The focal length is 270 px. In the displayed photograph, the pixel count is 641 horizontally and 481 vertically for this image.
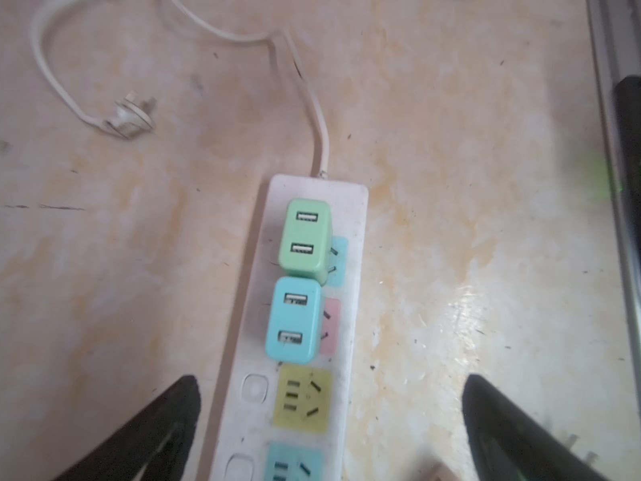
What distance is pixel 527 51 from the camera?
0.272 meters

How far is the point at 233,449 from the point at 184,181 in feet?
0.671

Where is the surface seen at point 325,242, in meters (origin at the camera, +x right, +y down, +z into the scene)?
(0.003, 0.001, 0.153)

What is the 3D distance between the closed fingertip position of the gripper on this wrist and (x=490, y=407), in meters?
0.050

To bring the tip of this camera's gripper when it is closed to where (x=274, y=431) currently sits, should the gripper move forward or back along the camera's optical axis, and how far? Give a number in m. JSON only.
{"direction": "forward", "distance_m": 0.072}

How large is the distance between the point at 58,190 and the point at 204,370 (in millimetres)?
212

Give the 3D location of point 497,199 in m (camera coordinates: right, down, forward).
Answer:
(0.155, -0.033, 0.231)

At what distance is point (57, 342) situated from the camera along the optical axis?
0.725ft

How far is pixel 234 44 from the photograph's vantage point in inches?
11.65

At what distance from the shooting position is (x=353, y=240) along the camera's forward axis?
199 mm

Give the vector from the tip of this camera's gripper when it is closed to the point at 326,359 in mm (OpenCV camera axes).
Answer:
(1, 23, 82)

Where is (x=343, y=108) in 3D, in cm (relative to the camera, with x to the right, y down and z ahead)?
(2.3, -12.3, 26.6)

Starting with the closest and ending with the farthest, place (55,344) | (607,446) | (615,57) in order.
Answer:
1. (607,446)
2. (55,344)
3. (615,57)

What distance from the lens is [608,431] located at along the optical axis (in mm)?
182

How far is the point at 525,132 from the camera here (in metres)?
0.247

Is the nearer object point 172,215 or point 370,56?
point 172,215

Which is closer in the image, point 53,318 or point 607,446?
point 607,446

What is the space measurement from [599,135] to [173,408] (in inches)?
14.53

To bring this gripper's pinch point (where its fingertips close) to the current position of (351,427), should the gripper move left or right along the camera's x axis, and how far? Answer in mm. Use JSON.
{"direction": "right", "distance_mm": 19}

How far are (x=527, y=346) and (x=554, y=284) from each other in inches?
2.08

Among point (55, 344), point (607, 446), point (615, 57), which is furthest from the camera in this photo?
point (615, 57)

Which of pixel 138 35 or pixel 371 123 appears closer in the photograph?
pixel 371 123

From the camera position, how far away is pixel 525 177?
23.5cm

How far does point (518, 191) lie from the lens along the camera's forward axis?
0.761 ft

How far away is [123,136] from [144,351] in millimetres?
185

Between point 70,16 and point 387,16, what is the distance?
1.206 feet

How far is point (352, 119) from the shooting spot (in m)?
0.262
